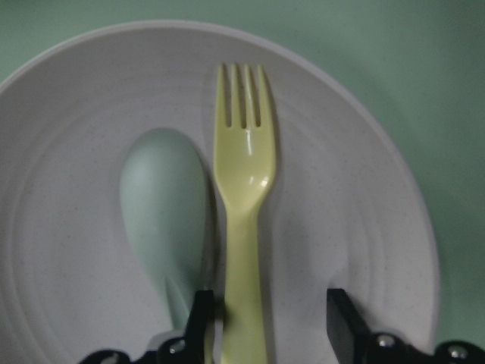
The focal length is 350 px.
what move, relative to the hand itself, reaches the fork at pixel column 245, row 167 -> It's 1.1 cm to the left, 6.6 cm up and 1.2 cm back.
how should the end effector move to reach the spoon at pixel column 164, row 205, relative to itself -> 4.3 cm to the left, 5.1 cm up and 1.7 cm back, relative to the hand.
